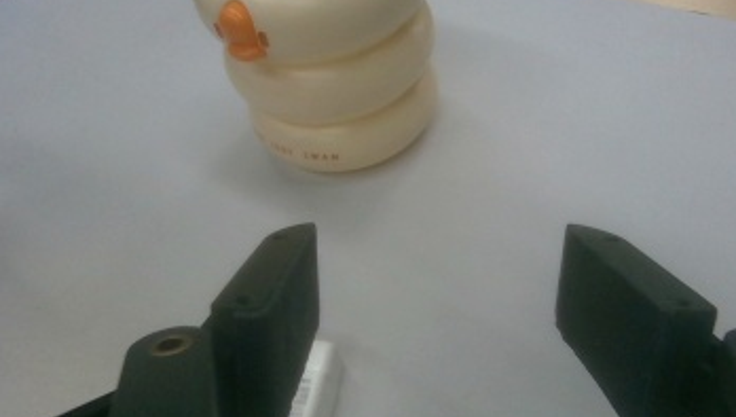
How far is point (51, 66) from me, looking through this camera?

around 35.6 cm

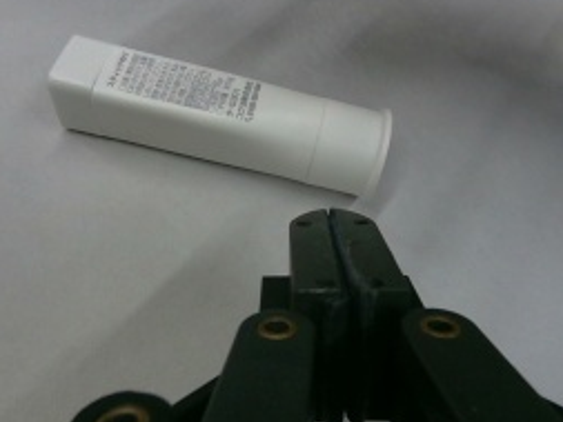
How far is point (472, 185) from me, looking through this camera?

around 16.3 cm

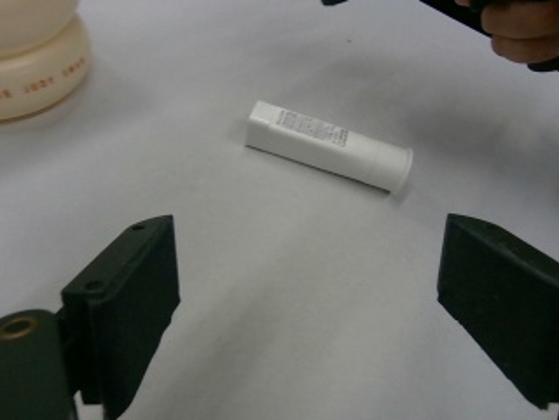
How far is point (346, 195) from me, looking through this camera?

around 21.4 cm

